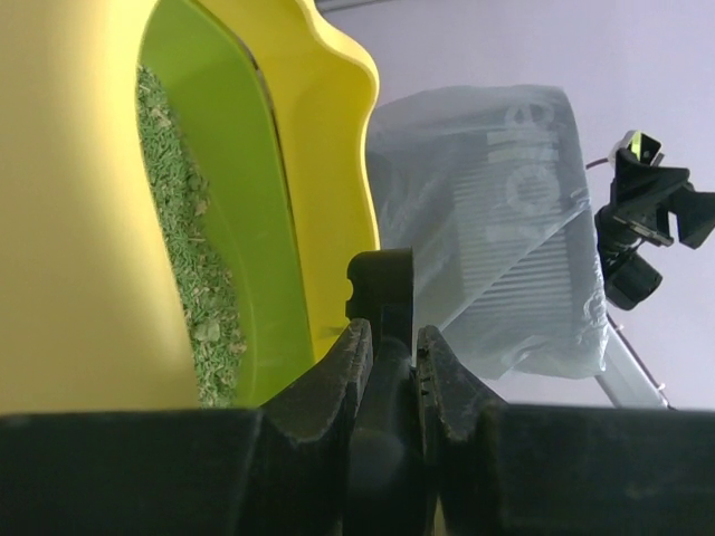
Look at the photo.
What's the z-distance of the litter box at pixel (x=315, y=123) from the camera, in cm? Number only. 31.8
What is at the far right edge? a black mechanical device
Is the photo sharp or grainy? somewhat soft and grainy
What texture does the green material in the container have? loose, shredded flakes
